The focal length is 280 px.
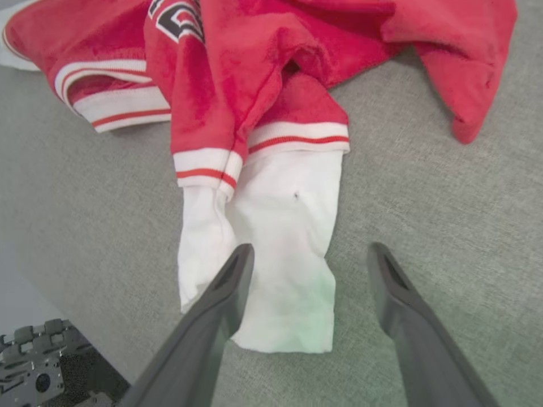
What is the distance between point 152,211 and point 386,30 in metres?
0.174

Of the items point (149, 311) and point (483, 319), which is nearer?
point (483, 319)

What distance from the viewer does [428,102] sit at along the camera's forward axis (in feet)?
0.505

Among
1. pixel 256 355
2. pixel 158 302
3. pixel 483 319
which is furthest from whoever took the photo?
pixel 158 302

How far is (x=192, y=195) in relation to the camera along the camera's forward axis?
0.142 metres

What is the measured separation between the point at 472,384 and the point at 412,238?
90 mm

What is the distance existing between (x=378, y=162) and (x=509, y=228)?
0.236 feet

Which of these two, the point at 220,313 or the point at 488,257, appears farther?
the point at 488,257

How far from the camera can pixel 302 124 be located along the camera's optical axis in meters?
0.153

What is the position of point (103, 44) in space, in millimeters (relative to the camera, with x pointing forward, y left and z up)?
(197, 112, 107)

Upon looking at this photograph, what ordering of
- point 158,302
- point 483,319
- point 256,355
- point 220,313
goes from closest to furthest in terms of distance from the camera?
point 220,313, point 483,319, point 256,355, point 158,302

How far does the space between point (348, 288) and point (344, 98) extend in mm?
112

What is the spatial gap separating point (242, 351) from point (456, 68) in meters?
0.180

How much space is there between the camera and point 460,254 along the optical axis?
12.7 cm

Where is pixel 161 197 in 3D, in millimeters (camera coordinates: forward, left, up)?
(188, 69, 4)

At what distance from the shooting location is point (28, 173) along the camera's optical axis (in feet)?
0.784

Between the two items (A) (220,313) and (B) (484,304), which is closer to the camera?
(A) (220,313)

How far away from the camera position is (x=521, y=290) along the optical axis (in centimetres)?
11.6

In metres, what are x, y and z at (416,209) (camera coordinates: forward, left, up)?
(0.139, -0.075, -0.003)

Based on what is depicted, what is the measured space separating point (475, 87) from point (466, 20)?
33 mm

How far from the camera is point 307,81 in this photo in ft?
0.526

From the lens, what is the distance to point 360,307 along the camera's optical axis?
135mm

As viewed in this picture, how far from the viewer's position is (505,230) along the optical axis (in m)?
0.124
